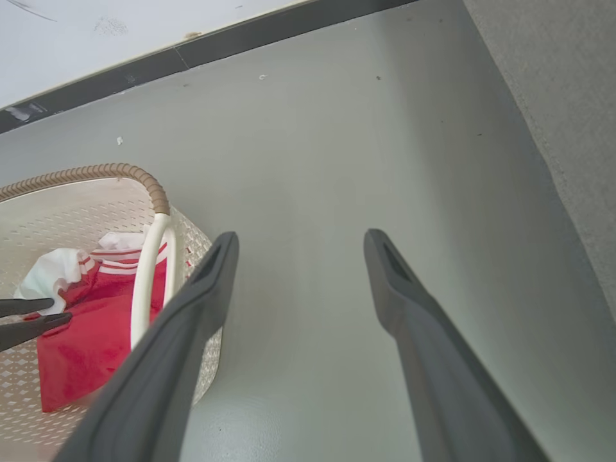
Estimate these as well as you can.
Which one is farther, camera-wise: the surface at (x=424, y=246) or the surface at (x=256, y=111)? Format: JSON -> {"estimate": "surface at (x=256, y=111)"}
Which one is farther, camera-wise: the surface at (x=139, y=109) or the surface at (x=205, y=276)? Format: JSON -> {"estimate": "surface at (x=139, y=109)"}
Which one is farther, camera-wise: the dark baseboard at (x=129, y=77) or the surface at (x=455, y=60)? Format: JSON -> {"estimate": "dark baseboard at (x=129, y=77)"}
Which one is farther, camera-wise: the surface at (x=5, y=23) or the surface at (x=342, y=412)? Format: JSON -> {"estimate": "surface at (x=5, y=23)"}
how far apart the surface at (x=455, y=60) and the dark baseboard at (x=129, y=77)
(in cm) Format: JSON -> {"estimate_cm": 49.0}
Distance of the surface at (x=205, y=276) relative to the surface at (x=342, y=412)? (in cm) Format: JSON -> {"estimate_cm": 27.0}
How far from the surface at (x=256, y=111) is the surface at (x=424, y=246)? (in cm) Format: JSON -> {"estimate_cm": 28.4}
